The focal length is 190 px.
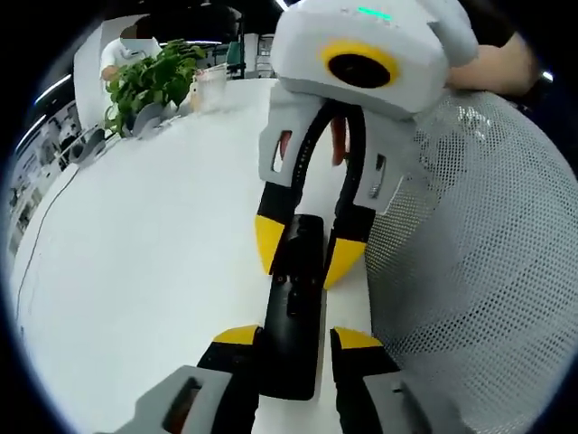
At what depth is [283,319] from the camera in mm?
120

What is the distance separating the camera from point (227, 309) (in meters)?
0.13

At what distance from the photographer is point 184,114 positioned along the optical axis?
16.51 inches

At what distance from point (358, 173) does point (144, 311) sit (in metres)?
0.20

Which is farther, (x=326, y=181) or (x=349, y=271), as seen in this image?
(x=326, y=181)

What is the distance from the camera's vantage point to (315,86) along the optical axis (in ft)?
0.24

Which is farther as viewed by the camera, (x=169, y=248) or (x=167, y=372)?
(x=169, y=248)

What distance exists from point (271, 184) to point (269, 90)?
2.611 feet

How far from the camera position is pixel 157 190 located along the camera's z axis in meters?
0.21

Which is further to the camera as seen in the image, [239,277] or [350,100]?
[239,277]

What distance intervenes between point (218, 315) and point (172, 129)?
46.3 centimetres

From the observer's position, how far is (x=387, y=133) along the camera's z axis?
0.09 meters

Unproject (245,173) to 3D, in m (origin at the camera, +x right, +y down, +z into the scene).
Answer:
(-0.072, -0.080, 0.238)

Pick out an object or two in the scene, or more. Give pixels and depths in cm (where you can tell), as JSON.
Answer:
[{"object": "black remote", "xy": [293, 307], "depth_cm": 12.5}, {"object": "clear cup", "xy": [209, 89]}, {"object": "white table", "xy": [144, 253], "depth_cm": 14.8}, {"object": "potted plant", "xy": [149, 81]}]

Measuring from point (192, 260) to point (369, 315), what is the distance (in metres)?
0.16

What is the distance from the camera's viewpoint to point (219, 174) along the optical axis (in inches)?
9.19

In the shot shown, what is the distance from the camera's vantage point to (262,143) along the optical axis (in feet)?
0.35

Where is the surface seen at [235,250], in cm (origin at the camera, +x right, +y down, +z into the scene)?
(-5.8, 1.5, 16.5)
